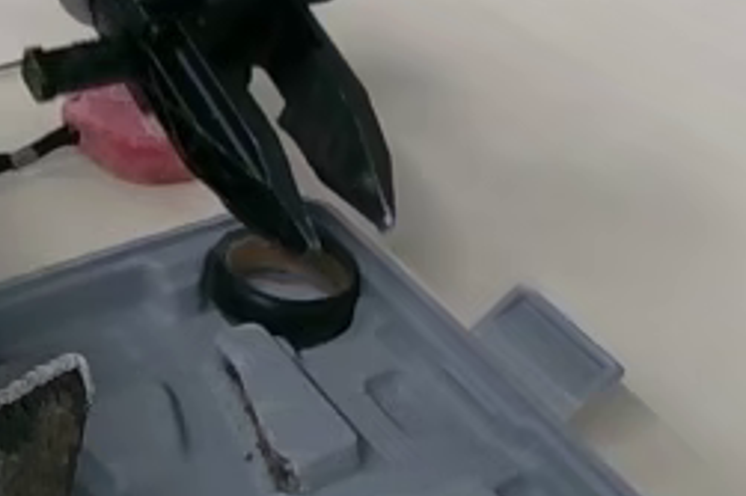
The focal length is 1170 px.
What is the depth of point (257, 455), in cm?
27.9
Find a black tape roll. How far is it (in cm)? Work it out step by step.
Position in the image: (245, 262)
Edges: (203, 285), (357, 291)
Apparent size = √((357 - 203)² + (291 - 285)²) = 154 px
Actual size ≈ 4.3 cm
Distance from the camera = focal length × actual size / apparent size = 1170 × 4.3 / 154 = 32.7 cm
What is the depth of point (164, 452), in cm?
28.1
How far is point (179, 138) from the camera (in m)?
0.309
